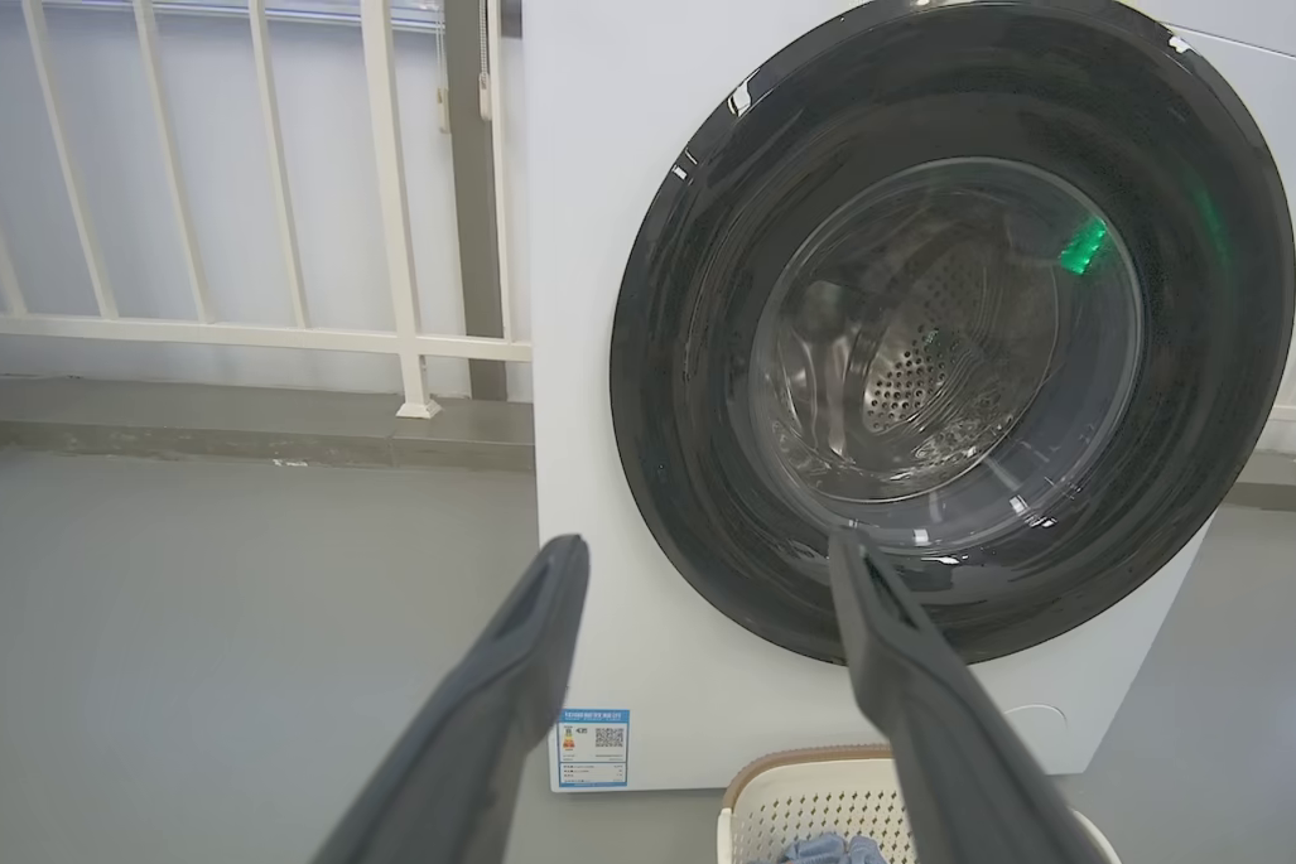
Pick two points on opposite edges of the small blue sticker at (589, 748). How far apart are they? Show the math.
True size ~ 6.3 cm
Opposite edges: (555, 748), (627, 748)
Size in the image = 627 - 555 = 72 px
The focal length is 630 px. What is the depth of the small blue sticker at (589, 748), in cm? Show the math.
Distance = focal length * true size / size in the image = 630 * 6.3 / 72 = 55.1 cm
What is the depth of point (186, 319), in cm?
106.4
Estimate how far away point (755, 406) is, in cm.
44.3
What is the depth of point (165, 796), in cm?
55.0
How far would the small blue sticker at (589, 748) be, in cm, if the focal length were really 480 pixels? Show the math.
Distance = focal length * true size / size in the image = 480 * 6.3 / 72 = 42.0 cm
